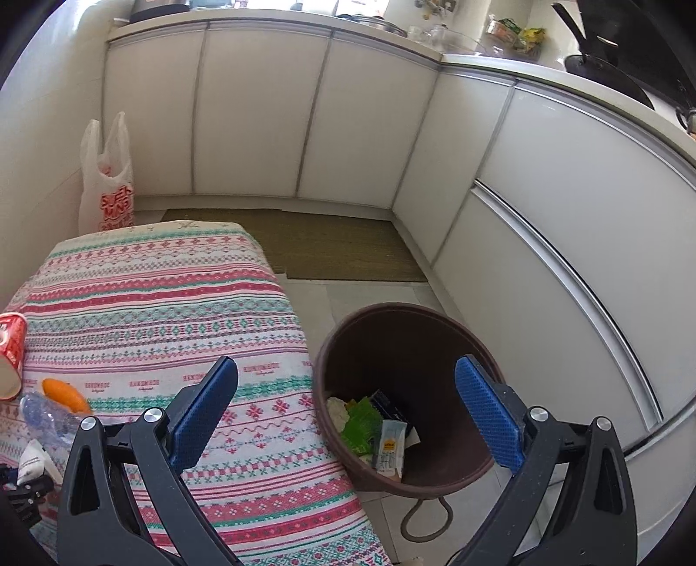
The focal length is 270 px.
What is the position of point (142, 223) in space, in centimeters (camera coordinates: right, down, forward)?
(-80.6, -23.7, 80.5)

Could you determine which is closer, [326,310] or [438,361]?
[438,361]

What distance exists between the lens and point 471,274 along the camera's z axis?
67.2 cm

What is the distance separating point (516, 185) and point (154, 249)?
76.1 centimetres

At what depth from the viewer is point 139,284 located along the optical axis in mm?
316

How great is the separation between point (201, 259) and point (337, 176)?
2.353ft

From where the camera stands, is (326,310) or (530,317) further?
(326,310)

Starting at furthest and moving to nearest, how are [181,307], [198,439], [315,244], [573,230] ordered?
[315,244] → [573,230] → [181,307] → [198,439]

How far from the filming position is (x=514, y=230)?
0.523 metres

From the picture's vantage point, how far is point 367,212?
1.126 metres

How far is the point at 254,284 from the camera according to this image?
38.3cm

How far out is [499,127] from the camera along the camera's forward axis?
52.6 centimetres

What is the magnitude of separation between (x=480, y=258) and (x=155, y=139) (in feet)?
3.658

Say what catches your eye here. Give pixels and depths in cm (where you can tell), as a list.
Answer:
- green mat (331,248): 94.4 cm
- white plastic bag (109,192)
- brown bin (405,322): 38.9 cm

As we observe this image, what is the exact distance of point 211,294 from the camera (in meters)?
0.343

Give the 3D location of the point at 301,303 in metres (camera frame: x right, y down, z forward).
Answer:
(-0.128, 0.054, 0.733)

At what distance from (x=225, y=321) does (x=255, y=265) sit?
129 millimetres

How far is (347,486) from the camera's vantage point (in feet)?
0.698
